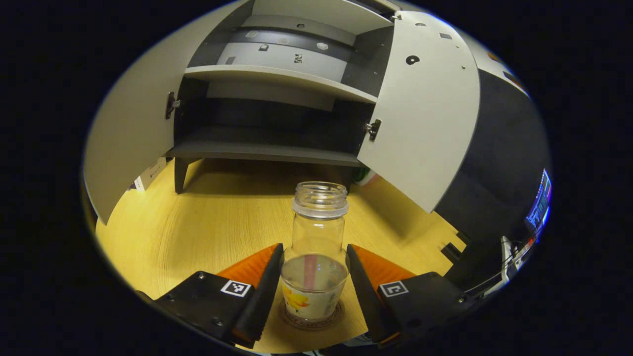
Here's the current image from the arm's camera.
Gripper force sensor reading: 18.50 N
Answer this for the image: the point at (235,136) closer to the camera than the point at (344,141)?
Answer: Yes
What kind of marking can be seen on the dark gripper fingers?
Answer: They carry small square black-and-white markers.
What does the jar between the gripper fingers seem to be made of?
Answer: It seems to be made of clear glass or plastic.
From where the camera stands, is the point at (311,81) or the point at (250,183) closer?
Answer: The point at (311,81)
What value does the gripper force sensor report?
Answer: 18.50 N
Check which of the yellow wooden table at (198,222) and the cabinet at (267,148) is farther from the camera.
Answer: The cabinet
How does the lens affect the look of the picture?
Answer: It gives a strongly curved fisheye view with black corners around it.
